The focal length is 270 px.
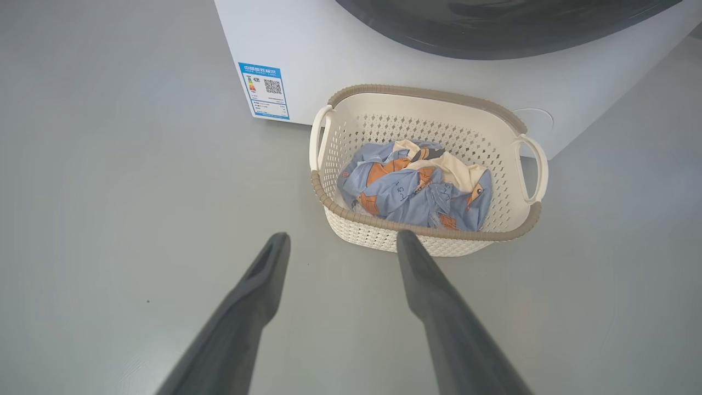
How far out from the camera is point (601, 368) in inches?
13.70

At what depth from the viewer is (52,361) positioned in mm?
322

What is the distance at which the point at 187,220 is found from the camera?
1.394 ft

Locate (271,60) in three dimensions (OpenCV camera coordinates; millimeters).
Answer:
(-109, -186, 389)

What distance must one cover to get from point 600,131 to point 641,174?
114 millimetres

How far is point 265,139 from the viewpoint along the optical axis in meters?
0.508

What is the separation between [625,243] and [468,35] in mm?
456

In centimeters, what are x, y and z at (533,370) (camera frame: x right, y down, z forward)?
(24.6, 23.7, 34.6)

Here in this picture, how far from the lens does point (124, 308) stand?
36.1cm

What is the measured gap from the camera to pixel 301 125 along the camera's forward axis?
52.6 centimetres

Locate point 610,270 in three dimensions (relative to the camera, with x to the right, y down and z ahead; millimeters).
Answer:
(421, 128, 416)

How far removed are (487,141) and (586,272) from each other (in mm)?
261

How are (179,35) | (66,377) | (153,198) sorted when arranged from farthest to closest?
(179,35) > (153,198) > (66,377)

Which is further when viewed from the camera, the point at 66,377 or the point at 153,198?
the point at 153,198

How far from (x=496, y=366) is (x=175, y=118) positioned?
0.614 metres

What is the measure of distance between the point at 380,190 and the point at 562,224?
33.3cm

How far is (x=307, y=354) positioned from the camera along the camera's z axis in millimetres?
346

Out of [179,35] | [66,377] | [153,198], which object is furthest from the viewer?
[179,35]

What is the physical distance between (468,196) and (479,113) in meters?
0.123

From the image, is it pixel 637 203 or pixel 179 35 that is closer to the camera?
pixel 637 203

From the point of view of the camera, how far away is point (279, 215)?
0.435m

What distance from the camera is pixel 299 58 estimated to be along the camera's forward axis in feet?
1.243
